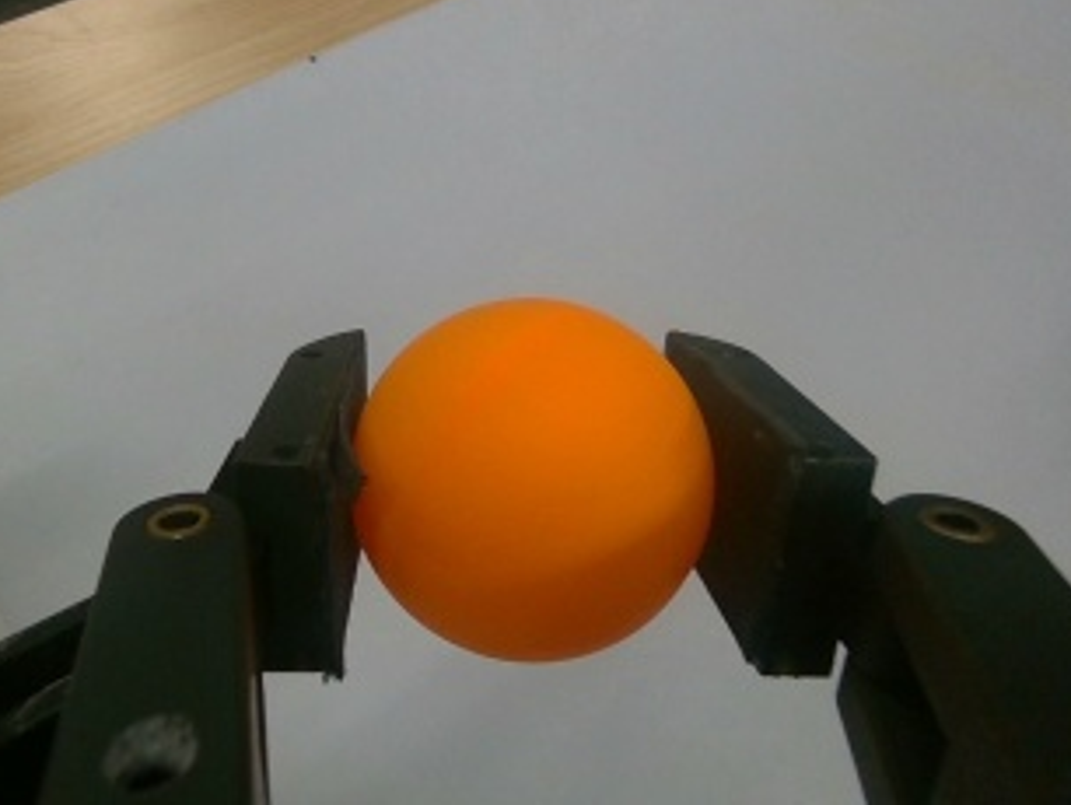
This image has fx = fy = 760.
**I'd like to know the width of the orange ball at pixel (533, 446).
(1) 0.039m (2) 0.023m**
(1) 0.039m

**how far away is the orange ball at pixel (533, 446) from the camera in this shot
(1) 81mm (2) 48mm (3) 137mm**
(1) 81mm

